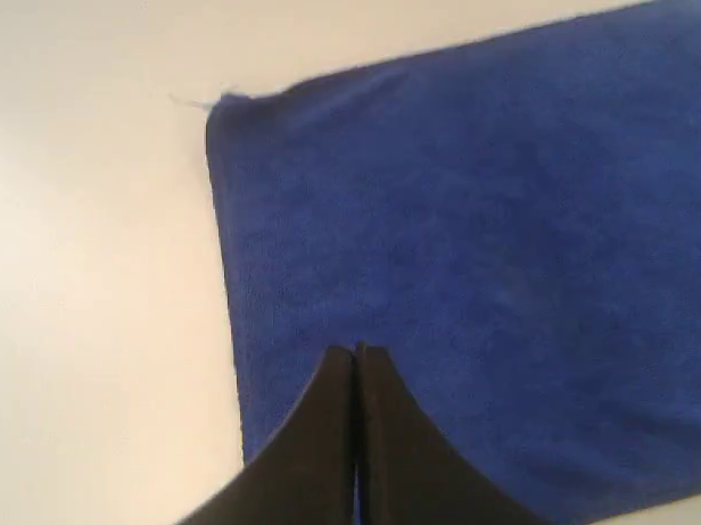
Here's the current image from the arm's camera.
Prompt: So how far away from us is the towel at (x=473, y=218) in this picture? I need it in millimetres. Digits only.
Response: 332

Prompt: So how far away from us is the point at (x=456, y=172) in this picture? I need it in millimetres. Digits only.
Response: 347

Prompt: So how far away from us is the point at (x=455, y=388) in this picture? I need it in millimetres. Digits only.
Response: 291

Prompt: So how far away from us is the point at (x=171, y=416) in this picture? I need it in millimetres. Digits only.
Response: 294

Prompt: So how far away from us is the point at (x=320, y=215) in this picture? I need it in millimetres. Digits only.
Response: 341

